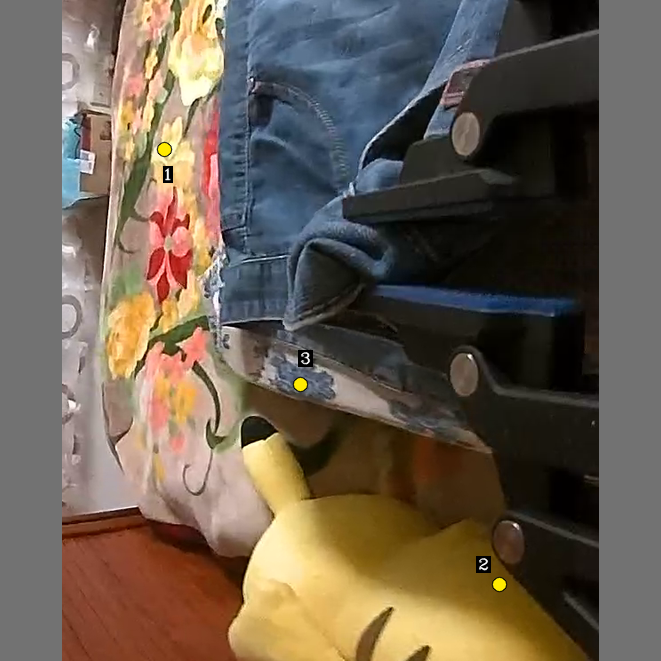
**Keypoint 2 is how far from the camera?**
about 38.2 centimetres

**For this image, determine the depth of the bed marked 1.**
about 106.5 centimetres

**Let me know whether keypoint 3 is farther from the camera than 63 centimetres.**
no

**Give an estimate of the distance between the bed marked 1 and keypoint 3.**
about 87.3 centimetres

